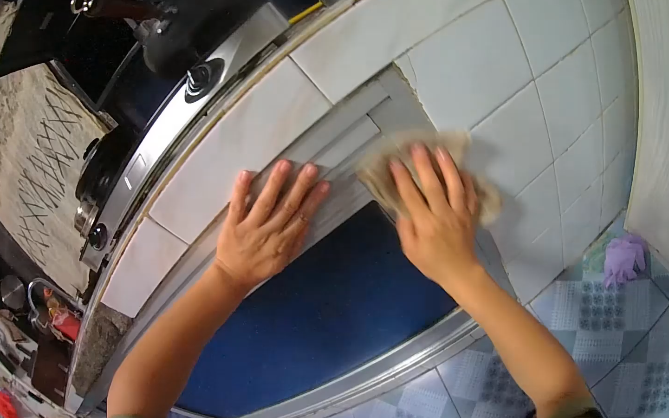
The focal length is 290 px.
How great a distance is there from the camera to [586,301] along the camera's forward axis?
0.49m

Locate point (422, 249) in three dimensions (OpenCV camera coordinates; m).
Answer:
(0.100, 0.047, 0.314)

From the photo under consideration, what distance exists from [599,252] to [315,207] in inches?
29.63

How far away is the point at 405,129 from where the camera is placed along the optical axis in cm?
28.6

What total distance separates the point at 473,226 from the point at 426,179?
0.283ft

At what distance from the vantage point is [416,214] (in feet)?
1.00

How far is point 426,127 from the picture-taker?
28.3 cm

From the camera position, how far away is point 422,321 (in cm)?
59.9

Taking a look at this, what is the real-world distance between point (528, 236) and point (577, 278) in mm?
320

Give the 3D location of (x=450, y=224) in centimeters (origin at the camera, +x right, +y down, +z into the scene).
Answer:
(12.7, 1.8, 29.7)

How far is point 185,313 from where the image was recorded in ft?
0.84

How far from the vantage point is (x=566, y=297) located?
0.54 m

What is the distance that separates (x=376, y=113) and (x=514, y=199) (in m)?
0.26

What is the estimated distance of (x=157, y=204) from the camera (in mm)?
271

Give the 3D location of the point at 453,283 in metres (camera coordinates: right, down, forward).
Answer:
(0.136, 0.087, 0.303)

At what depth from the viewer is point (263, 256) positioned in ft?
1.00

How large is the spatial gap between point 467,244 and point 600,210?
1.739 feet

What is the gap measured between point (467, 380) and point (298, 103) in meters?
0.75
